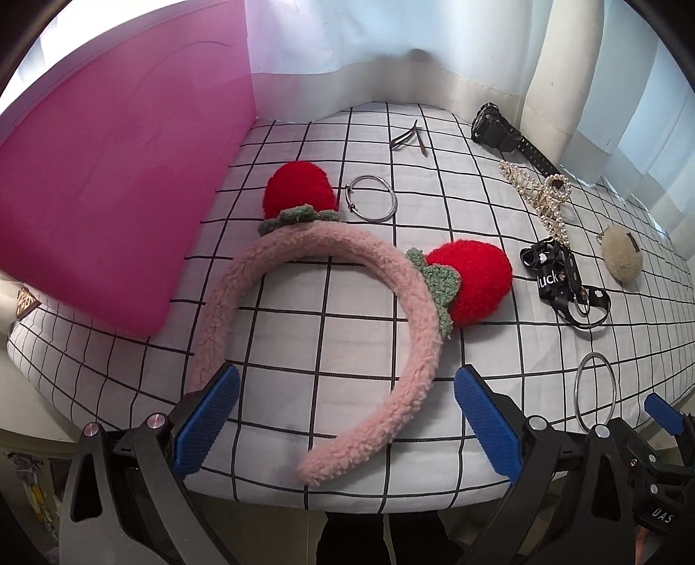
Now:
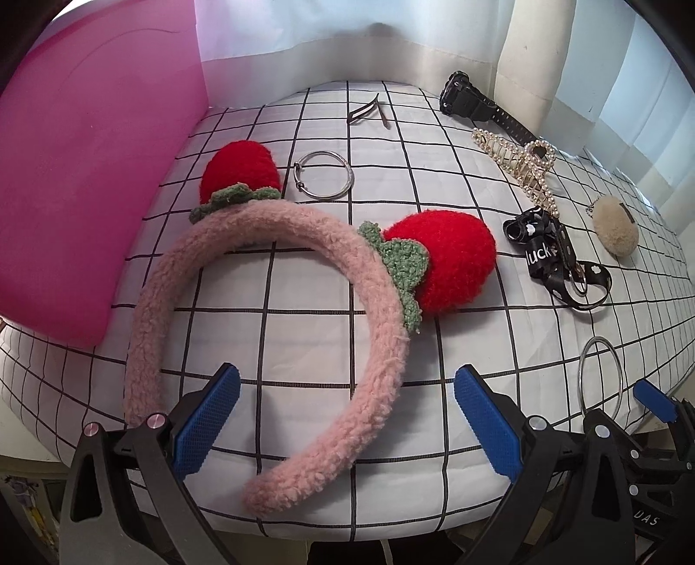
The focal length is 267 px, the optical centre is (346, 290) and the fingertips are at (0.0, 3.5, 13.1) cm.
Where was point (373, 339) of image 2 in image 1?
[414, 342]
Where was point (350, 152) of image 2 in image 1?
[393, 178]
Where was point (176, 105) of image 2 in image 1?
[230, 116]
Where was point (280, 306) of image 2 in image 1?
[336, 311]
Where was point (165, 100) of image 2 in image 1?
[222, 111]
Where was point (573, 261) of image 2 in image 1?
[578, 286]
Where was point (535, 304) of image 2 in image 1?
[542, 321]
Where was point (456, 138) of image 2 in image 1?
[485, 168]
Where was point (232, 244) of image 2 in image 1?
[295, 256]
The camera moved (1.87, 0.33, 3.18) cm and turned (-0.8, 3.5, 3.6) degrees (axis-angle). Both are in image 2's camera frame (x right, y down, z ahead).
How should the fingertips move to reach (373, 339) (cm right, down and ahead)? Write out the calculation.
Match in image 1: (414, 342)
Lens distortion: too large to triangulate
Depth by eye ≈ 11.0 cm
Right of the camera = (x − centre x) × depth / focal length = (373 − 346) × 11.0 / 267 = 1.1 cm
Down from the camera = (y − centre y) × depth / focal length = (339 − 290) × 11.0 / 267 = 2.0 cm
From the fingertips = (right, down, depth) − fingertips = (1.1, 2.0, 11.0) − (0.0, 3.5, 13.1) = (1.1, -1.5, -2.1) cm
Would the fingertips close on that exact spot? no
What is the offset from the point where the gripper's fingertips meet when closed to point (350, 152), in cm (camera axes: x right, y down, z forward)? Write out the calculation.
Match in image 1: (393, 178)
Lens distortion: too large to triangulate
Depth by eye ≈ 19.0 cm
Right of the camera ≈ 0.3 cm
Down from the camera ≈ -10.9 cm
From the fingertips = (right, down, depth) − fingertips = (0.3, -10.9, 19.0) − (0.0, 3.5, 13.1) = (0.3, -14.4, 5.9) cm
Would the fingertips close on that exact spot? no
